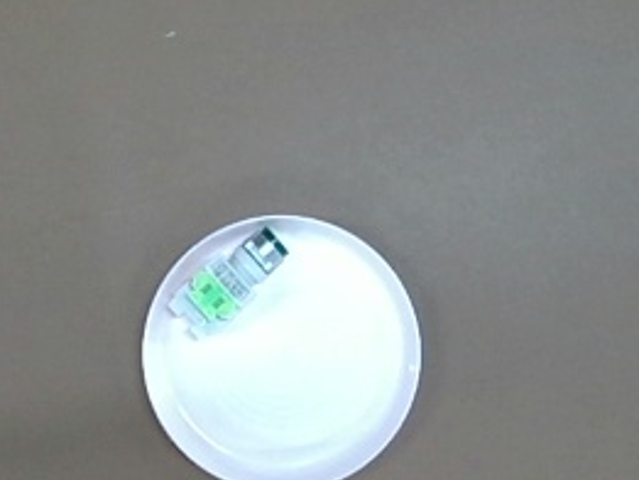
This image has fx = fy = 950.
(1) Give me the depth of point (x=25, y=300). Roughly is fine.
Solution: 64 cm.
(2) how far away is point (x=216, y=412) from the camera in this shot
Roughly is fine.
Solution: 63 cm.
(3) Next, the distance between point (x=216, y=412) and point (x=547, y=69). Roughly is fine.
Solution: 32 cm.
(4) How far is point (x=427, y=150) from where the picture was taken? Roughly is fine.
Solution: 65 cm.
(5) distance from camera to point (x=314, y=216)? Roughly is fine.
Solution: 65 cm.
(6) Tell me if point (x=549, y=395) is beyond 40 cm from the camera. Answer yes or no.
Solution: Yes.
